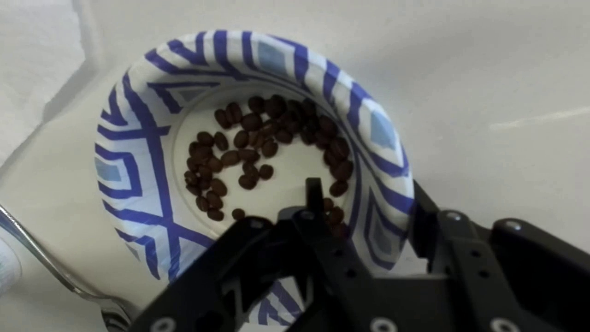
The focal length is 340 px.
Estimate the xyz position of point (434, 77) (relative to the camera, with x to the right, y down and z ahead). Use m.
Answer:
(0.060, -0.039, 0.147)

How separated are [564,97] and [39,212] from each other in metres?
0.306

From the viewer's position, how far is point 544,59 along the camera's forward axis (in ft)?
0.448

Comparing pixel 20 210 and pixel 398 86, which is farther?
pixel 20 210

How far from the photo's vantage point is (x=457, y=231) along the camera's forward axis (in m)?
0.123

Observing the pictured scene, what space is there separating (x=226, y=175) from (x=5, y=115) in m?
0.139

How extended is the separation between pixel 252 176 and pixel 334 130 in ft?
0.165

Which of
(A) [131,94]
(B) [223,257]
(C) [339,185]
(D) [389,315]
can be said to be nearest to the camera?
(D) [389,315]

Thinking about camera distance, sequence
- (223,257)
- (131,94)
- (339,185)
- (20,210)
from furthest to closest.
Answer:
1. (20,210)
2. (339,185)
3. (131,94)
4. (223,257)

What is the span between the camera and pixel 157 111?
154 mm

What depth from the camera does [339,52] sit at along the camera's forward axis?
15.0 cm

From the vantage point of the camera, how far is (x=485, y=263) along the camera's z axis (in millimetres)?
96

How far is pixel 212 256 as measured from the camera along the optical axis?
10.1 centimetres

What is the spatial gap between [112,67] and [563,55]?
20.5 cm

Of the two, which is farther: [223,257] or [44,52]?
[44,52]

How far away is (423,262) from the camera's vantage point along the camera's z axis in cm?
18.9

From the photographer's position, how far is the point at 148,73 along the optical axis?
0.436ft

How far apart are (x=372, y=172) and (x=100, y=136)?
12.0 cm

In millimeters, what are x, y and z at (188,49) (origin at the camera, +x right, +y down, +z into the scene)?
(-40, -44, 125)

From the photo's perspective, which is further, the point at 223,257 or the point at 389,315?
the point at 223,257

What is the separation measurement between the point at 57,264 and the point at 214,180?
0.531 feet

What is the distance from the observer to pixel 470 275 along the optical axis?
9.1cm

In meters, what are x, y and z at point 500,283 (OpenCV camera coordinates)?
(0.053, 0.030, 0.088)
